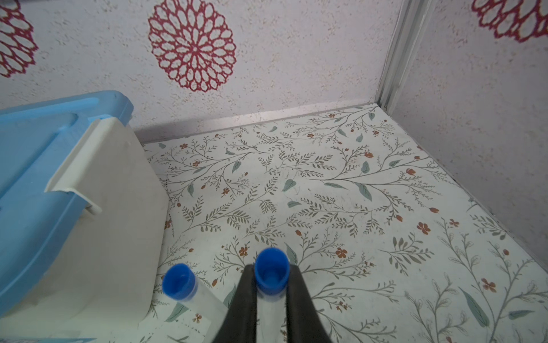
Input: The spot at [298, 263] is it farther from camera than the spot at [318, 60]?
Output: no
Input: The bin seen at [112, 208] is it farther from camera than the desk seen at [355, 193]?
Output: no
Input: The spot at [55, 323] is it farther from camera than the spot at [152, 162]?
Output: no
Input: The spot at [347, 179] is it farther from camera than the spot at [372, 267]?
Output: yes
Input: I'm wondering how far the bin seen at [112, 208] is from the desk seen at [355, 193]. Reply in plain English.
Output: Best guess: 33.2 cm.
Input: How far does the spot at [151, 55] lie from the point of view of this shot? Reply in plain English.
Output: Roughly 39.8 cm.
